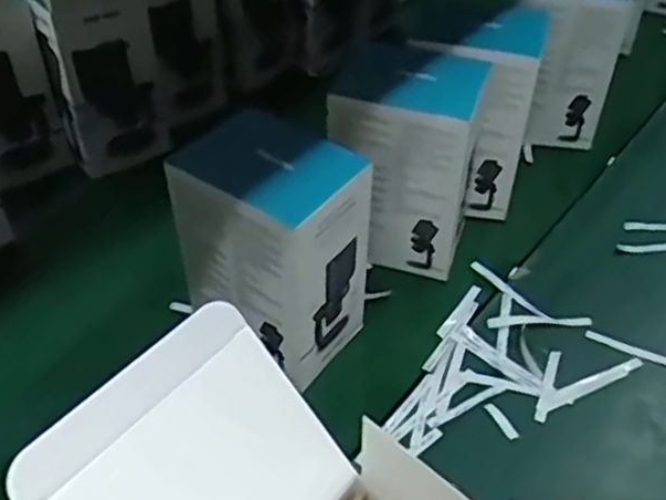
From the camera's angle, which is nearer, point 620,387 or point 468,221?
point 620,387

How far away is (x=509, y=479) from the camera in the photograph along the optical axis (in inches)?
27.95

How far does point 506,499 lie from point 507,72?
1.450 ft

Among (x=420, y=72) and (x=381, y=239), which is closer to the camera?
(x=420, y=72)

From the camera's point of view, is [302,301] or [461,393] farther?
[461,393]

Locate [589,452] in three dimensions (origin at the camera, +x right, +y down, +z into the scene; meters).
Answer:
(0.249, 0.197, 0.723)

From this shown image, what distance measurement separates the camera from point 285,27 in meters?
1.178

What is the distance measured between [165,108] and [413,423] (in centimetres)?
52.4

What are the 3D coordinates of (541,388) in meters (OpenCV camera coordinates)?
(0.214, 0.142, 0.765)

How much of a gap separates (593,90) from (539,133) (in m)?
0.090

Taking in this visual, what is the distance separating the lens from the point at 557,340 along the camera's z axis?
796mm

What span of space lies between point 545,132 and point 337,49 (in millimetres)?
343

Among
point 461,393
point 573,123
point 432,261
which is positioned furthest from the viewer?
point 573,123

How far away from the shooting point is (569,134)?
3.386 feet

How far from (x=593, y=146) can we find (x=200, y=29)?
55.9cm

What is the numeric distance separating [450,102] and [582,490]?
1.329ft

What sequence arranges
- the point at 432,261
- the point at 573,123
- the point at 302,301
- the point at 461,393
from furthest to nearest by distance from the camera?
the point at 573,123, the point at 432,261, the point at 461,393, the point at 302,301

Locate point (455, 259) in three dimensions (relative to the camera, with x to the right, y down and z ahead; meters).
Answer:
(0.145, 0.011, 0.884)

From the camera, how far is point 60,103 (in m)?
0.945

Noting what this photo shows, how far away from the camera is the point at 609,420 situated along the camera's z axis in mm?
737

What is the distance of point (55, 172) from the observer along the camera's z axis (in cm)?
99.7

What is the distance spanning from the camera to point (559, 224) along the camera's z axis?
3.162 ft

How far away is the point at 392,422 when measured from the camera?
0.739 metres
